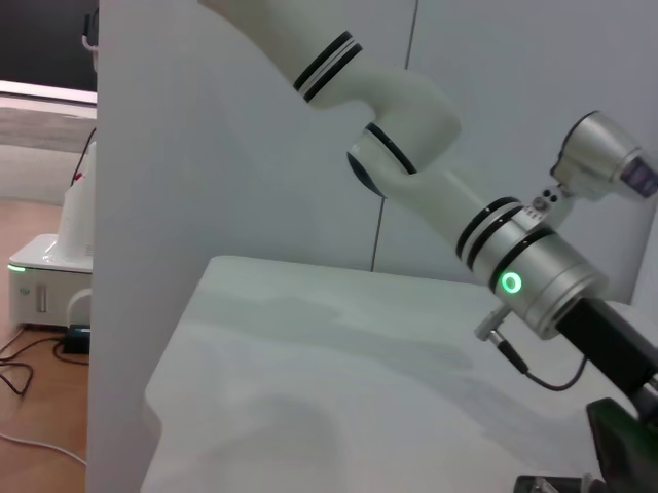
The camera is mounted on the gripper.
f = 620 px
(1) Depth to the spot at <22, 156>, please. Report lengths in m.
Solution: 4.226
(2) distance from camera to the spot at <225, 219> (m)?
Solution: 0.856
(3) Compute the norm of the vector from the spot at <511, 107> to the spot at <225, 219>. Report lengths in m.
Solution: 0.411
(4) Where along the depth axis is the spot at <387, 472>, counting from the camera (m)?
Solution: 0.424
